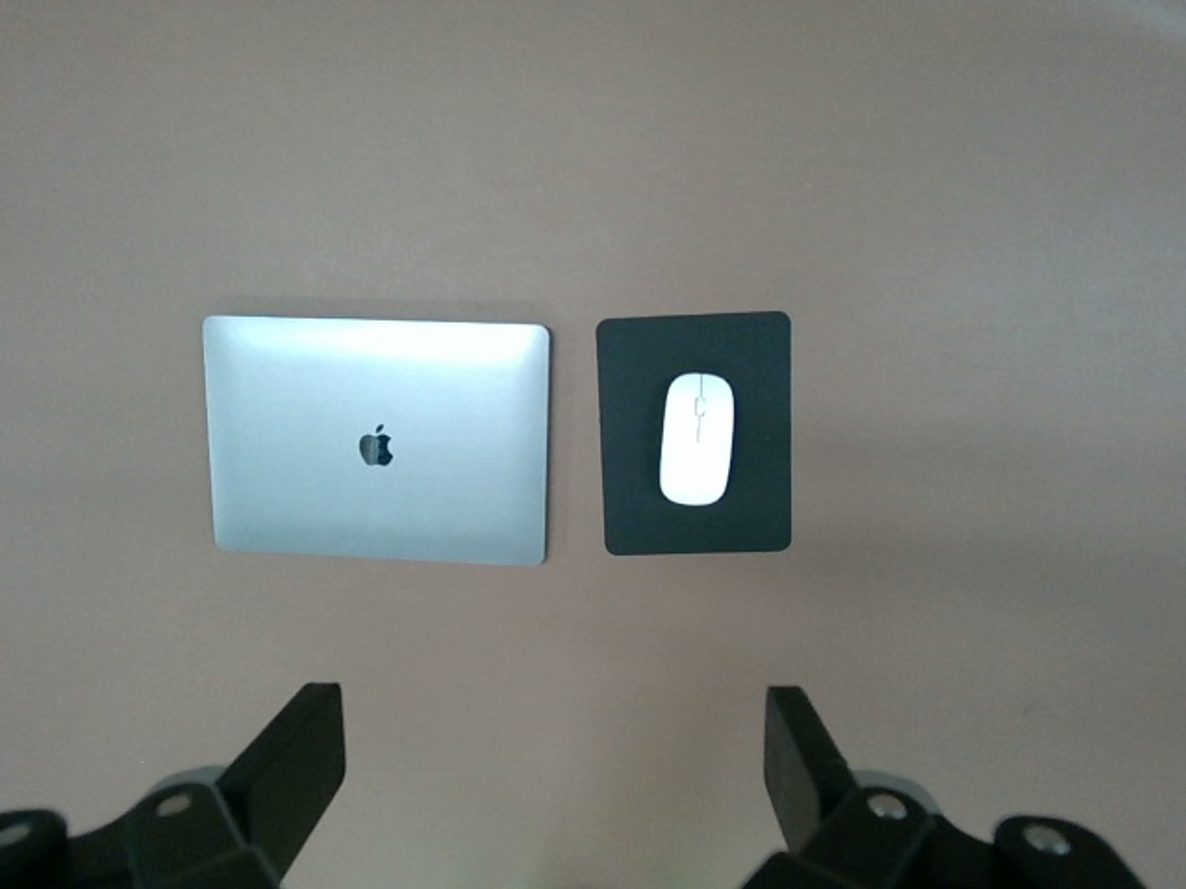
[INFO] the white mouse max extent: 11 centimeters
[INFO] the white mouse_width: 6 centimeters
